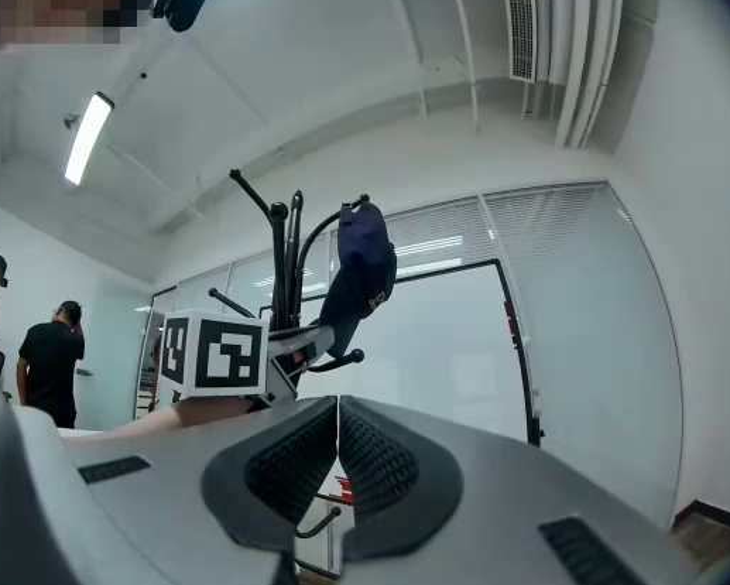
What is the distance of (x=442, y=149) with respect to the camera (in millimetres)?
1553

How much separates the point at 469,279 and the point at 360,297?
62.3cm

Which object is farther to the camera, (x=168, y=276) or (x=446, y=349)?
(x=168, y=276)

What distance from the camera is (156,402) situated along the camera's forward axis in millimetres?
1265

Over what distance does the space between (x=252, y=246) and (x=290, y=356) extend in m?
1.97

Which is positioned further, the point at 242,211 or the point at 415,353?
the point at 242,211

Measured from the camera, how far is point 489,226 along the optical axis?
1.25m

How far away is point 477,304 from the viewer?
0.75 meters

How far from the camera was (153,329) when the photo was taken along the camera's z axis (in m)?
2.21

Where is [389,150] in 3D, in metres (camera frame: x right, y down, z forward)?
(0.237, -1.268, 1.721)

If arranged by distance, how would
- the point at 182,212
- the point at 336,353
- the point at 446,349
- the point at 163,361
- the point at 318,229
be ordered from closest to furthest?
1. the point at 163,361
2. the point at 336,353
3. the point at 318,229
4. the point at 446,349
5. the point at 182,212

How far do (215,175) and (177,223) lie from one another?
142.2 cm

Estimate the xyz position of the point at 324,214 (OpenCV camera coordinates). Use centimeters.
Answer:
(-33.1, -65.3, 168.8)

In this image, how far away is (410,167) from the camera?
1.58 metres

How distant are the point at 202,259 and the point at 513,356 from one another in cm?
285.9

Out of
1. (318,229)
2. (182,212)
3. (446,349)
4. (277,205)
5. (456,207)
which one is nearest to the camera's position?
(277,205)

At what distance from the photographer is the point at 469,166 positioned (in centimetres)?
143.0

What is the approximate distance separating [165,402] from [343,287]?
2.57 m

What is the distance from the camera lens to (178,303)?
77.68 inches

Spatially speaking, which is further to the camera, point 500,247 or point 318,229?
point 500,247

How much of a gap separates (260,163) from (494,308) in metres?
2.68

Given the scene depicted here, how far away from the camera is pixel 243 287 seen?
167.2 centimetres

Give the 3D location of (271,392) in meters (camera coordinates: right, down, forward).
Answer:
(-0.086, 0.094, 0.178)
